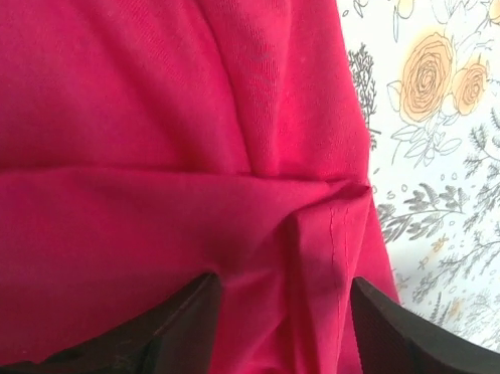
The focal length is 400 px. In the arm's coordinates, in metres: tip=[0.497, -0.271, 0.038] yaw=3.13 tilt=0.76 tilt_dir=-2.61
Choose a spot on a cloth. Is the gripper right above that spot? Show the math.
Cloth: pixel (166, 137)
Where the gripper would land: (275, 279)
Gap right in the image ≈ -0.030 m
Gap up in the image ≈ 0.057 m
Image right, in the arm's axes = (cos(yaw), sin(yaw)) = (cos(3.13), sin(3.13)) = (-1.000, 0.012)
Image up, in the arm's axes = (-sin(yaw), cos(yaw)) = (-0.012, -1.000)
Move = gap right × image right + gap up × image up = -0.030 × (-1.000, 0.012) + 0.057 × (-0.012, -1.000) = (0.029, -0.057) m
New position = tip + move = (0.497, -0.271) + (0.029, -0.057) = (0.526, -0.328) m
Length of the move = √(0.029² + (-0.057)²) = 0.064 m
Lined up (within 0.02 m)? 0.064 ≥ 0.02, so no
